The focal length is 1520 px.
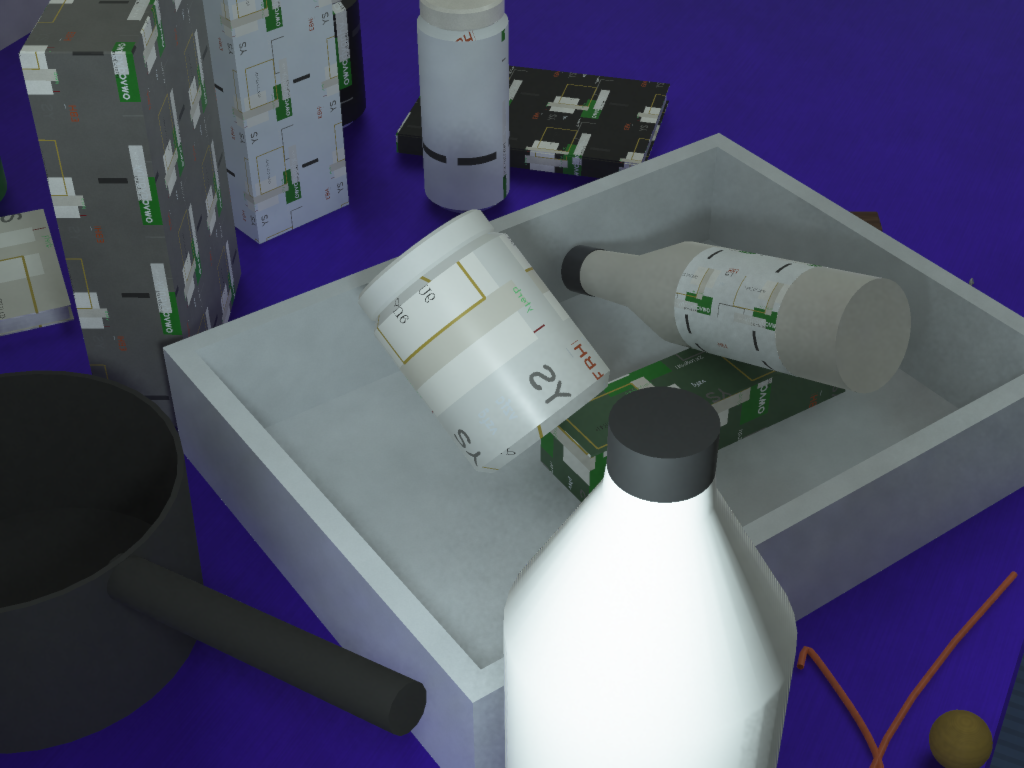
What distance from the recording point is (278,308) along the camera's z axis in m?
0.851

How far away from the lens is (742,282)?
2.659 feet

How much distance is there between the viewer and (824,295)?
77.0cm

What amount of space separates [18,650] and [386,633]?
0.161 metres

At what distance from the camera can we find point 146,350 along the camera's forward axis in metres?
0.851

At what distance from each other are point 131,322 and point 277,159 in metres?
0.214

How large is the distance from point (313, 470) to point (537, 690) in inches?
17.16

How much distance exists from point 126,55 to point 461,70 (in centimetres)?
30.0

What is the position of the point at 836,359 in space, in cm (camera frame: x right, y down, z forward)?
(16.3, -1.2, 76.1)

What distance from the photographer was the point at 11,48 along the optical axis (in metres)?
1.270

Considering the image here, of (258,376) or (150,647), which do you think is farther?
(258,376)

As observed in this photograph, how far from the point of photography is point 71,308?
3.214 ft

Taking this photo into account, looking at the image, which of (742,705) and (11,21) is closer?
(742,705)

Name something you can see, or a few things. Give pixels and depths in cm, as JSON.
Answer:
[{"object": "bottle", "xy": [757, 309], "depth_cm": 79.7}, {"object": "box", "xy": [135, 178], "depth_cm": 78.1}]

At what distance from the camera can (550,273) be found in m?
0.957

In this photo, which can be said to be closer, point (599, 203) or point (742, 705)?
point (742, 705)

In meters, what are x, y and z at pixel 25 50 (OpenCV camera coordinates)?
(-0.237, -0.162, 0.739)

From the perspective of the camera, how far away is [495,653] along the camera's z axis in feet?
2.449
